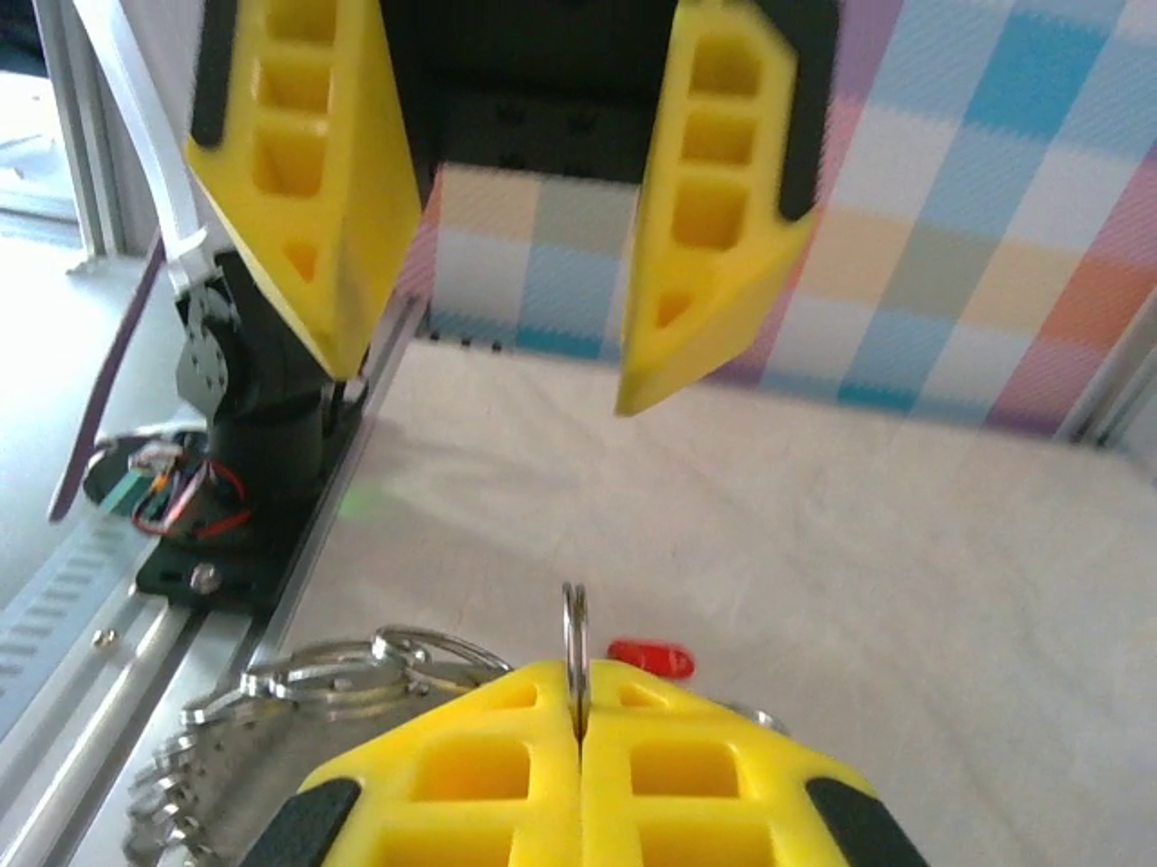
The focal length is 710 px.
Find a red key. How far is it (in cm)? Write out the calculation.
Position in the image: (660, 658)
Endpoints: (607, 651), (695, 664)
Span in the image = √((695 - 607)² + (664 - 651)²) = 89 px
Actual span ≈ 4.9 cm
Distance from the camera = focal length · actual span / span in the image = 710 · 4.9 / 89 = 39.1 cm
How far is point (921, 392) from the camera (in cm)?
76.1
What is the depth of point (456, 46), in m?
0.142
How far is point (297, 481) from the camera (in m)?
0.409
